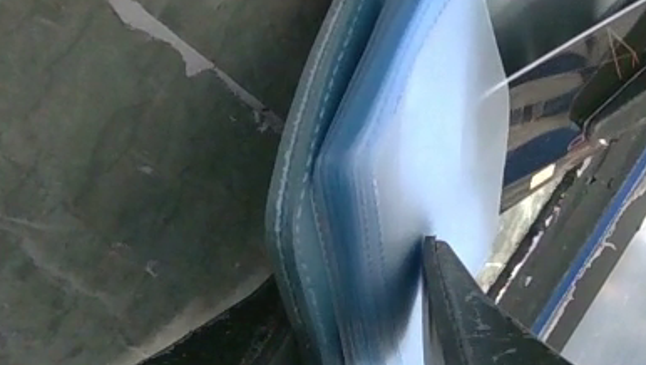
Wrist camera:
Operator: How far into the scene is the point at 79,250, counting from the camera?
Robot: 4.7 inches
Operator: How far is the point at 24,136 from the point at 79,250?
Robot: 0.9 inches
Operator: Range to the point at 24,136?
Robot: 4.0 inches
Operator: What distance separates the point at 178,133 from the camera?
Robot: 4.8 inches
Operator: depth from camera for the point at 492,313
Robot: 3.9 inches
